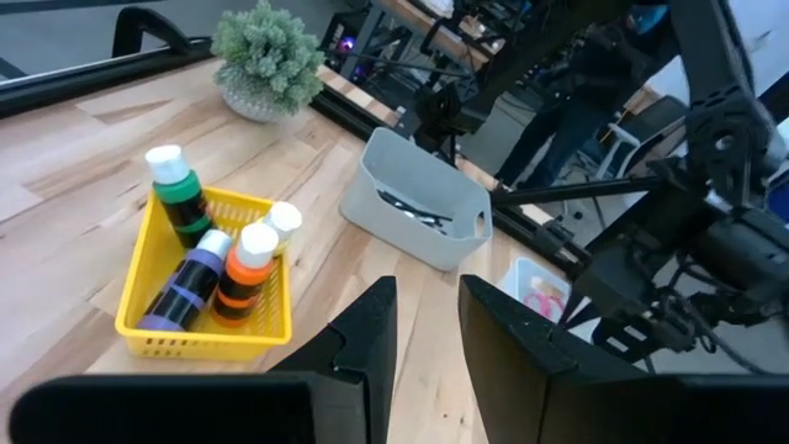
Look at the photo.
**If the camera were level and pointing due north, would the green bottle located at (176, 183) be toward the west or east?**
west

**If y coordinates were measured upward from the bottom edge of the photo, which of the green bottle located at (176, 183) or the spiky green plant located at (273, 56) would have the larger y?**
the spiky green plant

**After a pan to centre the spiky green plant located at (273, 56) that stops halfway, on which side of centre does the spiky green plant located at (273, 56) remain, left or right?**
left

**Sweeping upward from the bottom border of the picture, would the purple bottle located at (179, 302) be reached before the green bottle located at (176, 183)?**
yes

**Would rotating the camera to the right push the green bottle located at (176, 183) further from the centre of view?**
yes

